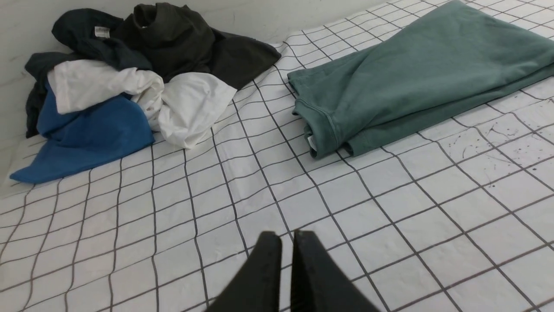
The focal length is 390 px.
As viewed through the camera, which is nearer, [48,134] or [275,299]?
[275,299]

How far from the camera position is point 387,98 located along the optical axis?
461 millimetres

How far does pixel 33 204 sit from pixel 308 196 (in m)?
0.401

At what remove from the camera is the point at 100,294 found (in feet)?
1.310

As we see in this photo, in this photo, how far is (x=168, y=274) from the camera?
1.304ft

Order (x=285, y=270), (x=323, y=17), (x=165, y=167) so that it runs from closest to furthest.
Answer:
(x=285, y=270) → (x=165, y=167) → (x=323, y=17)

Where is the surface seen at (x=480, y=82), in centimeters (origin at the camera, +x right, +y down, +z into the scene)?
(24.1, -9.3, 46.9)

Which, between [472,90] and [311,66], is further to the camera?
[311,66]

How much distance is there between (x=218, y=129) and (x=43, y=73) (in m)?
0.292

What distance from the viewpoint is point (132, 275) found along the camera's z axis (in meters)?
0.408

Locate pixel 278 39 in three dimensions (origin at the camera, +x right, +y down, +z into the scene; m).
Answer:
(0.000, -0.242, 0.780)

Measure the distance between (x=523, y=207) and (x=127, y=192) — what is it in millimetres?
456

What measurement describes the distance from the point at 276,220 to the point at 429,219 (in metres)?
0.152

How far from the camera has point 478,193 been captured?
0.376 meters

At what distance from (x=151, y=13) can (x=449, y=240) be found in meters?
0.547

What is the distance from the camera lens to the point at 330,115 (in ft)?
1.547

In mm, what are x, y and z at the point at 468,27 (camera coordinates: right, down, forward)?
(267, -186, 551)

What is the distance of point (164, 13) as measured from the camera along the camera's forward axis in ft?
1.990

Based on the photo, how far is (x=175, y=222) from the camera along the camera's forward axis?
17.89 inches

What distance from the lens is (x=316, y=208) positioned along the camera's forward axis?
16.35 inches

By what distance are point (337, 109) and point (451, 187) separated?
15.8 cm

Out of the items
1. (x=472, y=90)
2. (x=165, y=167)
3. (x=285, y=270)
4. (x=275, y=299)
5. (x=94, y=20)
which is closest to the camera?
(x=275, y=299)
